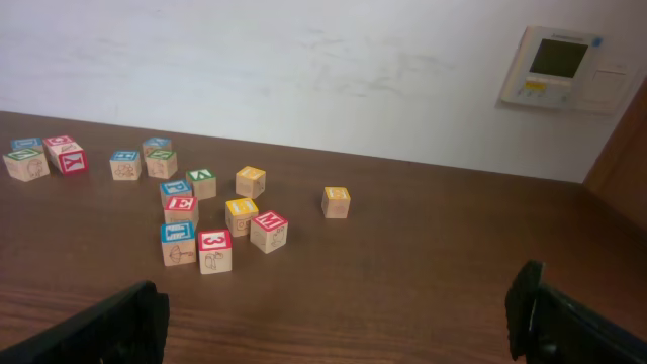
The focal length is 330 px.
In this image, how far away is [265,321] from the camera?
286 millimetres

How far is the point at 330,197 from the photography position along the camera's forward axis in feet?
1.392

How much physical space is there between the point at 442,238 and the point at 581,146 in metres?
0.419

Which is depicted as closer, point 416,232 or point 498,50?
point 416,232

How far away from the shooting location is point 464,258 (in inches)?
15.78

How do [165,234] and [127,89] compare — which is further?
[127,89]

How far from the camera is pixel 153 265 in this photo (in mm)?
322

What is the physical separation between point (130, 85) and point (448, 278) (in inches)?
23.16

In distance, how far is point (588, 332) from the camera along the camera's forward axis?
65 mm

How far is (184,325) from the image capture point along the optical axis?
0.890ft

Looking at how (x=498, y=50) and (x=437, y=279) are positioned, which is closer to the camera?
(x=437, y=279)

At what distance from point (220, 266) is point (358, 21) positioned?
426mm

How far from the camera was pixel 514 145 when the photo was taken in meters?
0.626

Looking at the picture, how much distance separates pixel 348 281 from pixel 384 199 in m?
0.190

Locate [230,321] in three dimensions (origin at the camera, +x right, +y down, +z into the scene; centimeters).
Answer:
(-7.7, 12.0, 28.1)

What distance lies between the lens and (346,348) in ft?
0.895

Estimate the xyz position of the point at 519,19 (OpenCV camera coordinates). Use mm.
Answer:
(319, -259, 521)
